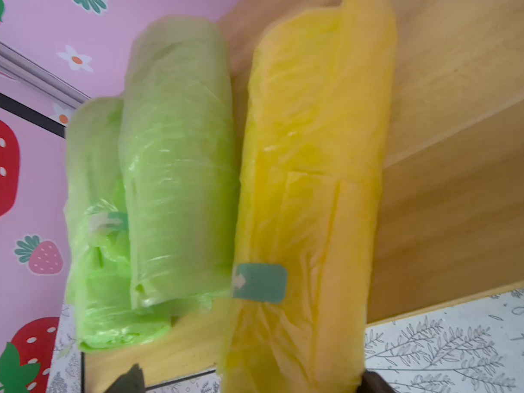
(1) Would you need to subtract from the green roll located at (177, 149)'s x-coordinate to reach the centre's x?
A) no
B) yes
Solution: A)
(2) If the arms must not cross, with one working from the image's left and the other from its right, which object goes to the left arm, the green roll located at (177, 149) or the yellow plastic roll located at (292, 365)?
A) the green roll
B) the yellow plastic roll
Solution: A)
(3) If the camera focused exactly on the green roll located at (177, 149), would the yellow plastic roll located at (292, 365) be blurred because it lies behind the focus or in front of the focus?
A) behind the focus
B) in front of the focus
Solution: B)
